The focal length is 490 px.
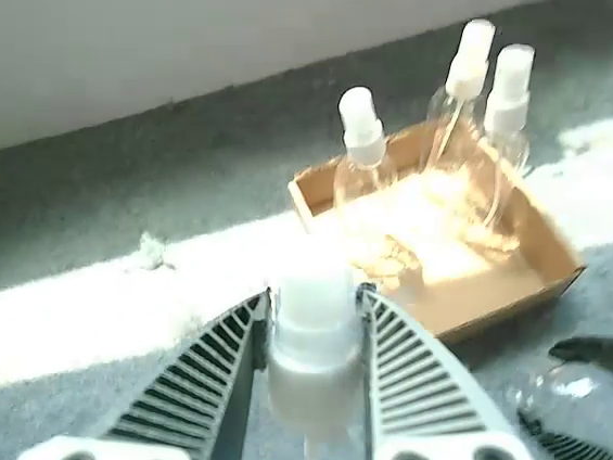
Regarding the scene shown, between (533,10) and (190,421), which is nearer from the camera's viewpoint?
(190,421)

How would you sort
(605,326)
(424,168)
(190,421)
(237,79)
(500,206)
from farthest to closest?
(237,79) → (424,168) → (500,206) → (605,326) → (190,421)

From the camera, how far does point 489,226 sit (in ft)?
1.258

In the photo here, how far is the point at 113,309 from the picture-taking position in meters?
0.380

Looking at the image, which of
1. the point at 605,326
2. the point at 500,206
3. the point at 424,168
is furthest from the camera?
the point at 424,168

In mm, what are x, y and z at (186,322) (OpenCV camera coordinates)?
(-91, 70, 369)

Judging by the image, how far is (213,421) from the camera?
8.8 cm

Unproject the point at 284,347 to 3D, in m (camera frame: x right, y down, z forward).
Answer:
(-0.005, 0.029, 0.121)

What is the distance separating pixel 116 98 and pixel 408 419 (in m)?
0.460

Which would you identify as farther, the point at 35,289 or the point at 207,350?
the point at 35,289

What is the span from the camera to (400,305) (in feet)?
1.186

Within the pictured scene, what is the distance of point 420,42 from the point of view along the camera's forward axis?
494 mm

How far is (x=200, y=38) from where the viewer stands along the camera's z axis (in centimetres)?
44.2

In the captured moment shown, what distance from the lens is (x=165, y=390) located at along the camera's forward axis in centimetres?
9.4

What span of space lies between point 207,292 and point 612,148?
0.351m

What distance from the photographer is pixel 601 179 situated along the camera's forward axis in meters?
0.399

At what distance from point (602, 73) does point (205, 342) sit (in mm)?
480

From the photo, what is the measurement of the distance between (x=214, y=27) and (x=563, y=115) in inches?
12.42

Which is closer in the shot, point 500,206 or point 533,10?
point 500,206

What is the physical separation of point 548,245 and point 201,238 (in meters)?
0.263

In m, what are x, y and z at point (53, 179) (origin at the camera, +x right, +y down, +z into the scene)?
(-0.237, -0.047, 0.455)

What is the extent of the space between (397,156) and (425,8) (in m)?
0.174

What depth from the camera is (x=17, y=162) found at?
471 millimetres
